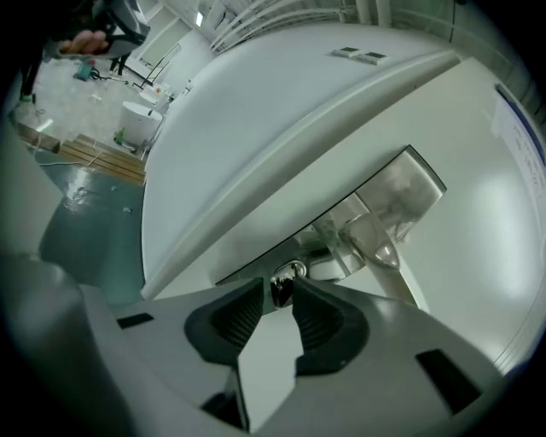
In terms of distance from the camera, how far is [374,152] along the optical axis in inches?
4.80

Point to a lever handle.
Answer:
[375,248]

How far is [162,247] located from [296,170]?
0.57 metres

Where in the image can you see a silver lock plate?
(401, 192)

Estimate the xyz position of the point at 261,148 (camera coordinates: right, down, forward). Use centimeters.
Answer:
(-2.8, -15.6, 27.5)

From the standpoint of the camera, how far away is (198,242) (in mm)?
277

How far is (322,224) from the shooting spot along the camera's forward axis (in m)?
0.13

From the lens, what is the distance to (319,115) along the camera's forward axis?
20.4cm

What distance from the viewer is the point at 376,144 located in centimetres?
12.2

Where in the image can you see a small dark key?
(281, 293)

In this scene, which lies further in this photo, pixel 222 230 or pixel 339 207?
pixel 222 230

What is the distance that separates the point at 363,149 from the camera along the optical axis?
0.420 ft

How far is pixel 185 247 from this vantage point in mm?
300

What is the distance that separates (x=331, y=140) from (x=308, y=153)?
0.04 m

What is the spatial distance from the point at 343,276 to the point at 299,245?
56 mm

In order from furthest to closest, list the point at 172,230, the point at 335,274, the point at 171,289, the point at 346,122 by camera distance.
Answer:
the point at 172,230 → the point at 171,289 → the point at 346,122 → the point at 335,274

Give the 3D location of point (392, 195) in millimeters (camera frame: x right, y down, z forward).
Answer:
(121, -22, 104)

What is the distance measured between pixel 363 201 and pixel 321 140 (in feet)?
0.45

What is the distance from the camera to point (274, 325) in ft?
0.45

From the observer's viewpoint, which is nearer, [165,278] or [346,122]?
[346,122]
